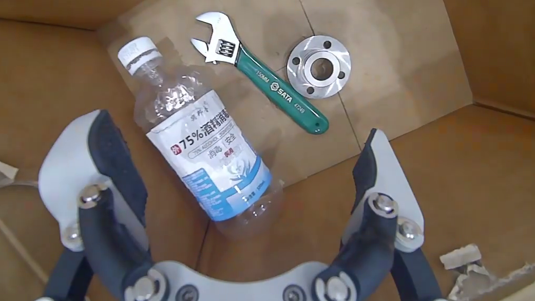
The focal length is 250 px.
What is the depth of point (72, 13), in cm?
17.2
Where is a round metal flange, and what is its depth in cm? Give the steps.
Location: (319, 63)
Endpoints: (286, 67), (351, 67)
Apparent size = 351 − 286 = 65 px
Physical size ≈ 5.7 cm
Depth = focal length × physical size / apparent size = 250 × 5.7 / 65 = 21.9 cm
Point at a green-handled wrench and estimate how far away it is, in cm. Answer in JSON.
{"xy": [223, 47], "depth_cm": 22.3}
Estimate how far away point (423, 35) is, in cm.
21.8
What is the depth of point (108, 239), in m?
0.068
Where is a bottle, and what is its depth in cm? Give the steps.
Location: (183, 117)
Endpoints: (126, 44), (267, 225)
Apparent size = √((267 − 126)² + (225 − 44)²) = 229 px
Physical size ≈ 18.9 cm
Depth = focal length × physical size / apparent size = 250 × 18.9 / 229 = 20.6 cm
